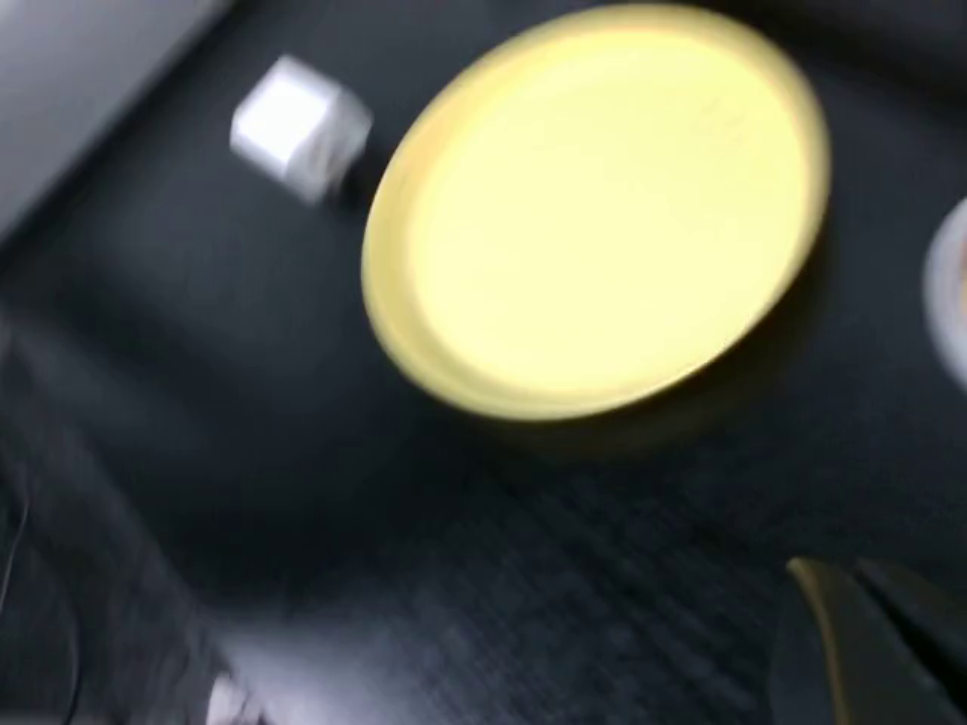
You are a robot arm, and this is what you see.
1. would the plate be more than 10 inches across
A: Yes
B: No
B: No
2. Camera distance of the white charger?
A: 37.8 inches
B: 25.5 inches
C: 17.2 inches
C: 17.2 inches
